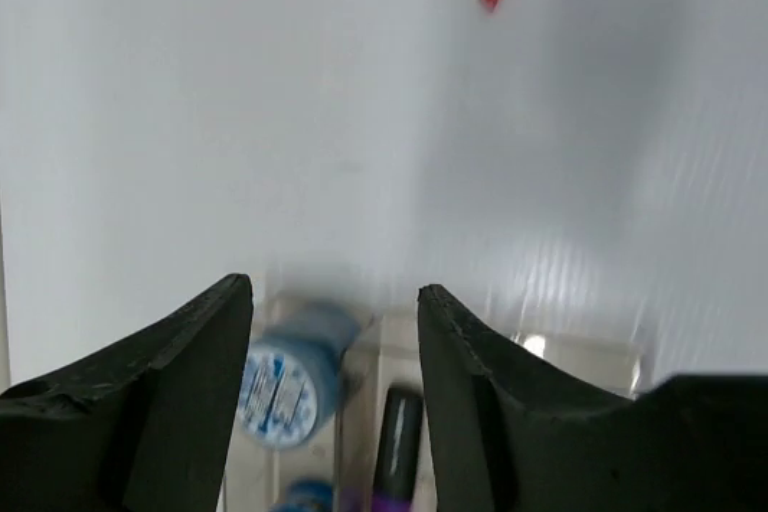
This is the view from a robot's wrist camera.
**Question:** Along the line the hand is pointing, how far ahead of the fingertips does the purple highlighter @ (394, 465) lie in cm?
**Answer:** 3.1 cm

**Question:** Could you work out how far sideways the hand has to go to line up with the purple highlighter @ (394, 465) in cm?
**Answer:** 3.1 cm right

